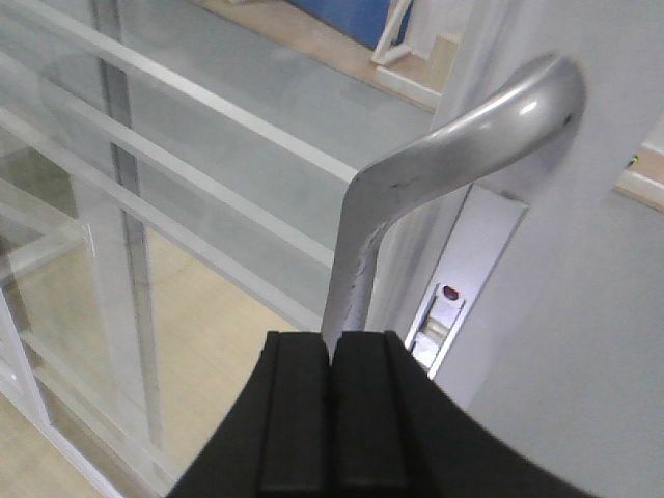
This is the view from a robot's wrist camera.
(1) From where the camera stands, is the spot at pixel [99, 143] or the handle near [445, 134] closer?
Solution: handle near [445, 134]
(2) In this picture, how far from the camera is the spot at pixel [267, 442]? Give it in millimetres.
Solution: 81
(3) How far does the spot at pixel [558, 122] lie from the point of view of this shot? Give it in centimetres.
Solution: 20.4
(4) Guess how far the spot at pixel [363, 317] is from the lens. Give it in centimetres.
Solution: 27.9
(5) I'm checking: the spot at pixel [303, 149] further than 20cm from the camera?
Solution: Yes
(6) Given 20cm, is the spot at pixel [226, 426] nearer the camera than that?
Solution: Yes
